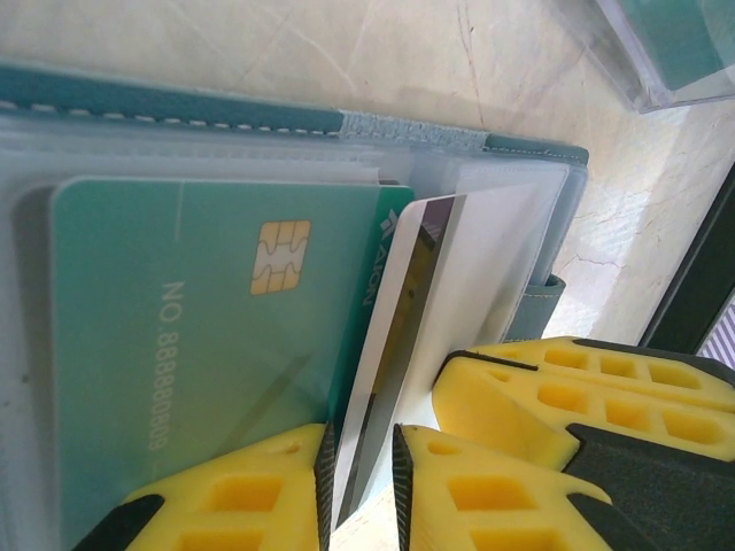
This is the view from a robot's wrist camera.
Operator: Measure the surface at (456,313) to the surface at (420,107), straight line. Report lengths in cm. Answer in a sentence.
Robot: The distance of the surface at (456,313) from the surface at (420,107) is about 4.6 cm.
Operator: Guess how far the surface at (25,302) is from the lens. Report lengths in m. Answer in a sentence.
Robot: From the lens, the surface at (25,302) is about 0.045 m away.
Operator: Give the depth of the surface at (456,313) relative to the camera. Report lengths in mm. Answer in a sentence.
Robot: The surface at (456,313) is at a depth of 104 mm.
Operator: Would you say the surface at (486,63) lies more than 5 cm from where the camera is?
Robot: yes
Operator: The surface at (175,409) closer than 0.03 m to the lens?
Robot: no
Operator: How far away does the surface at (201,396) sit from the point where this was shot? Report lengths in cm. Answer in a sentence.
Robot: Relative to the camera, the surface at (201,396) sits at a depth of 6.4 cm.
